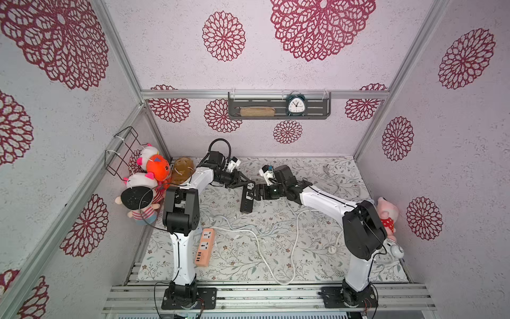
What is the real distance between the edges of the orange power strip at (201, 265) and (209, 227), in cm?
15.8
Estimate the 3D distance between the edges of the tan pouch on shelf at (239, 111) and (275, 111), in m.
0.164
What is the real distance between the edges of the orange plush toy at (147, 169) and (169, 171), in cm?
9.7
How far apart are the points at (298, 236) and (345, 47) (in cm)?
83.1
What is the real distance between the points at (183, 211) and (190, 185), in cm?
8.4
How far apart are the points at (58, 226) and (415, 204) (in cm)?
125.6
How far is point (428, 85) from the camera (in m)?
0.771
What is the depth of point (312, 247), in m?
0.885
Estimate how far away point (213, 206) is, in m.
1.020
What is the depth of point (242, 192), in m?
0.949
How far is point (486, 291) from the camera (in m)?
0.582
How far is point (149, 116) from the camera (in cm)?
101.8
